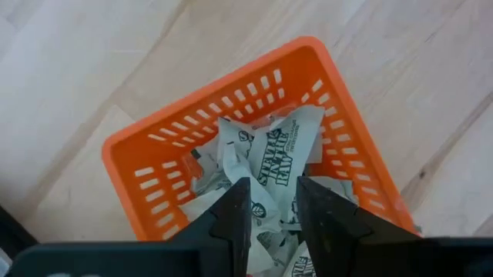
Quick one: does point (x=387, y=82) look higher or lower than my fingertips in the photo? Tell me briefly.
In the photo, point (x=387, y=82) appears higher than the fingertips.
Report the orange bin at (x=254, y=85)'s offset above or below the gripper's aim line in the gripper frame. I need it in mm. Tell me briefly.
You'd move 39 mm up.
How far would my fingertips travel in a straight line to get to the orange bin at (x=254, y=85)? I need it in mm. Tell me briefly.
The orange bin at (x=254, y=85) is 50 mm away.
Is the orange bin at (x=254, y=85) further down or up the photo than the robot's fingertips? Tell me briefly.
In the photo, the orange bin at (x=254, y=85) appears further up.
